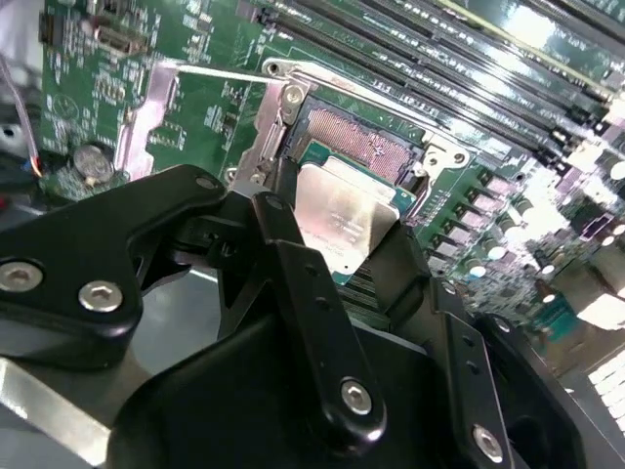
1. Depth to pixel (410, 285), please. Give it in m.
Estimated at 0.126 m.
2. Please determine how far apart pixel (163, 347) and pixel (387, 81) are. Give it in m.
Around 0.157 m.
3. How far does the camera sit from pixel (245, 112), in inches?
The camera is 7.0 in from pixel (245, 112).
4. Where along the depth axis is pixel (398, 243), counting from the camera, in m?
Depth: 0.142 m.
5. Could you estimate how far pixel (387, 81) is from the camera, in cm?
16.3 cm.
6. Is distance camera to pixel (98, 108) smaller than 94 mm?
no
